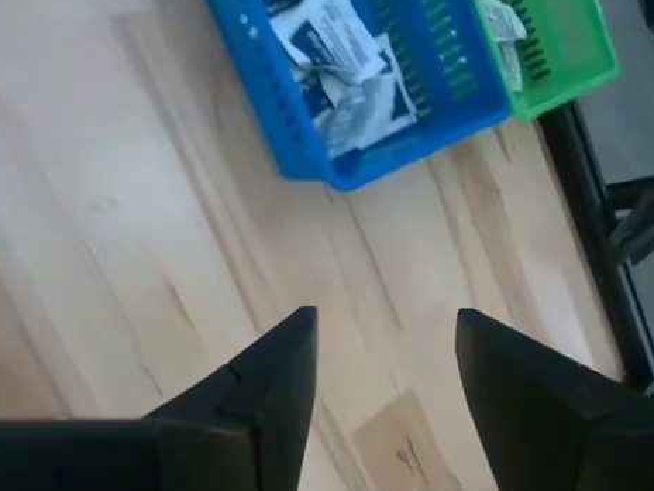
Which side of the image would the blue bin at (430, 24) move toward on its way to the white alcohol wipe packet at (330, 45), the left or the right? Left.
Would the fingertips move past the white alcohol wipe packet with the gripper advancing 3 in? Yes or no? No.
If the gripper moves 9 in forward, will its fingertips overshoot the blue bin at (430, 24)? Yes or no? Yes.
